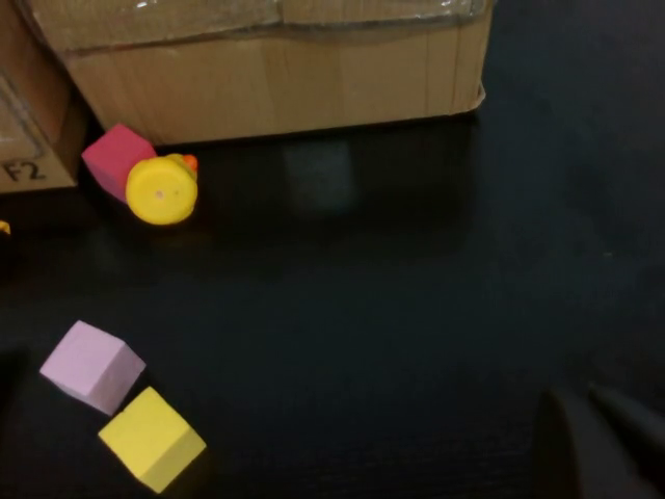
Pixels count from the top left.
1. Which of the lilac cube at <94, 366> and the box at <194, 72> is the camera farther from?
The box.
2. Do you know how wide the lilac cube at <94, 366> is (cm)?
Around 4.8 centimetres.
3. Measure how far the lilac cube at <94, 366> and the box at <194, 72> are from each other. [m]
Around 0.201 metres.
